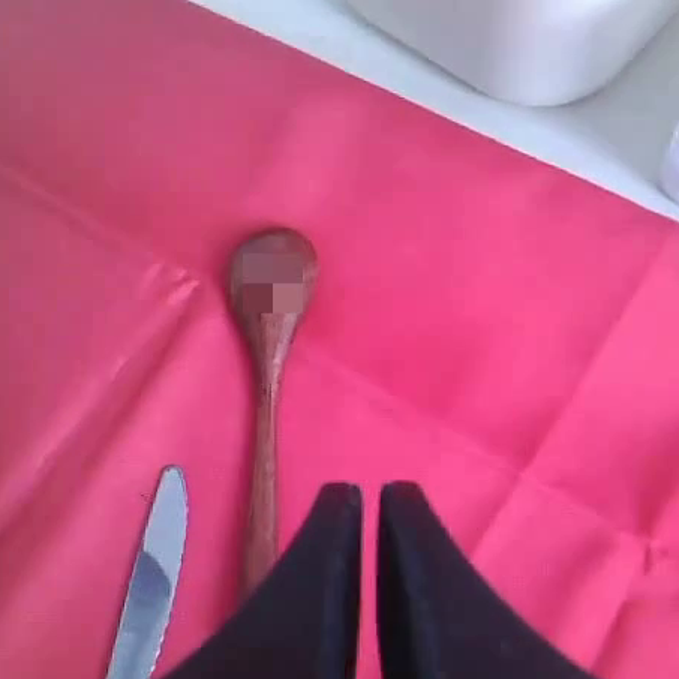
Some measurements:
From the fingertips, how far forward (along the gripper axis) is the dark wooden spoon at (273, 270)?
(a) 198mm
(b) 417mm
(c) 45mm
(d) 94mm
a

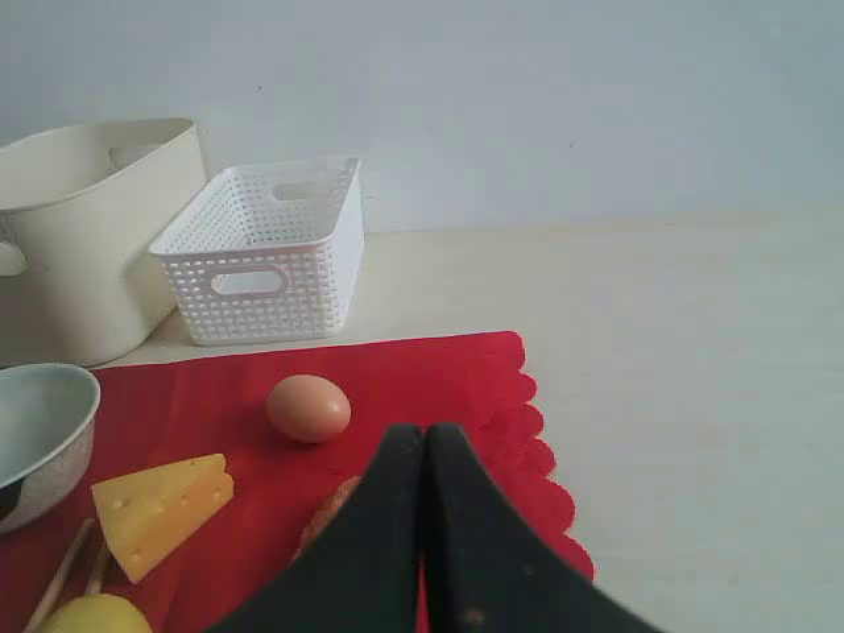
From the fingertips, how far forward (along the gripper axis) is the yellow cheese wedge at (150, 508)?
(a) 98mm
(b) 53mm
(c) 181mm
c

